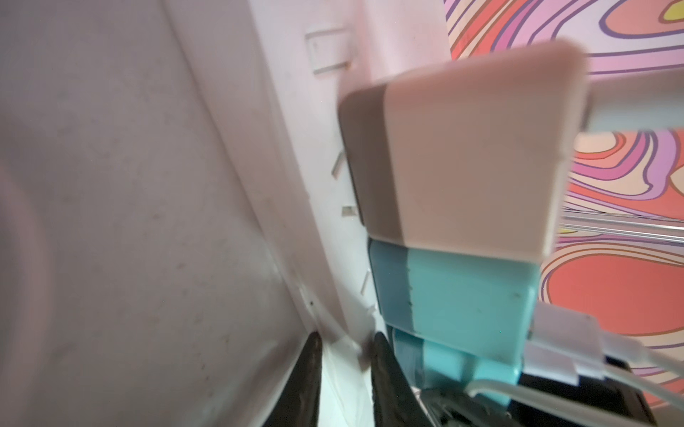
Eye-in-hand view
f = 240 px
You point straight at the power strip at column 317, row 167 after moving 7 mm left and 69 mm up.
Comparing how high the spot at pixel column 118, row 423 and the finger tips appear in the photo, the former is lower.
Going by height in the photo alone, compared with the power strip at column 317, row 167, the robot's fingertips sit lower.
